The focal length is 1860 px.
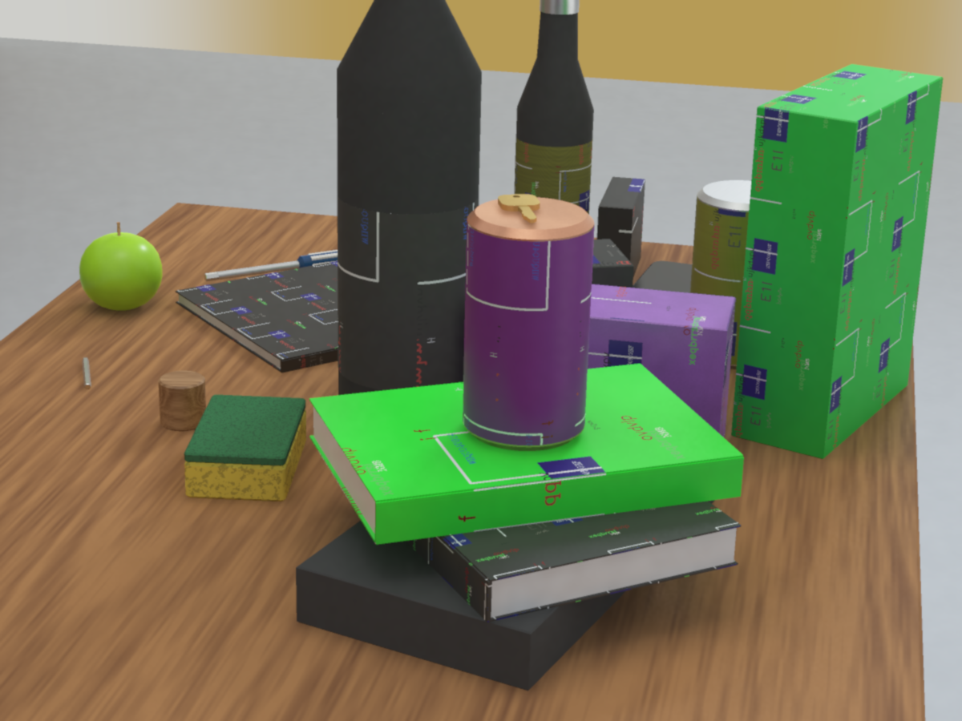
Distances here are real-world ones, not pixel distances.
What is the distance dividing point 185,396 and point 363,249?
0.511 ft

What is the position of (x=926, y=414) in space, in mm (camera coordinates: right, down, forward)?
(806, 98, 3358)

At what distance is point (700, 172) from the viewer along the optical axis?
15.912ft

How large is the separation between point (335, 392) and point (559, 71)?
1.085 ft

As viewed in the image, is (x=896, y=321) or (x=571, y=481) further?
(x=896, y=321)

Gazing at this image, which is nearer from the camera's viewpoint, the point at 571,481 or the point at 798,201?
the point at 571,481

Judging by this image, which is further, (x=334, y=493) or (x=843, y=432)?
(x=843, y=432)

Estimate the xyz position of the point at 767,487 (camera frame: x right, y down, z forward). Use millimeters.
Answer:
(175, 77, 1130)

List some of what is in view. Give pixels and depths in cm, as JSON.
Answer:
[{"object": "key", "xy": [520, 205], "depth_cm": 96.1}, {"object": "box", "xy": [623, 216], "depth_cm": 144.1}]

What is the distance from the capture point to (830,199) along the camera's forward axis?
3.658 feet

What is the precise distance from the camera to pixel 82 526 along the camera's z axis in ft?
3.476

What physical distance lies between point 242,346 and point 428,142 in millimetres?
296

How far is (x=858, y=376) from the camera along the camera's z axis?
119.4cm

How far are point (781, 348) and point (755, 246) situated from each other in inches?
2.64

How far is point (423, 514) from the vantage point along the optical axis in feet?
3.044

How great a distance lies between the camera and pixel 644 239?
14.092 feet

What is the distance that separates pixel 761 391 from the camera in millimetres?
1180

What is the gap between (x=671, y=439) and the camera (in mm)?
996
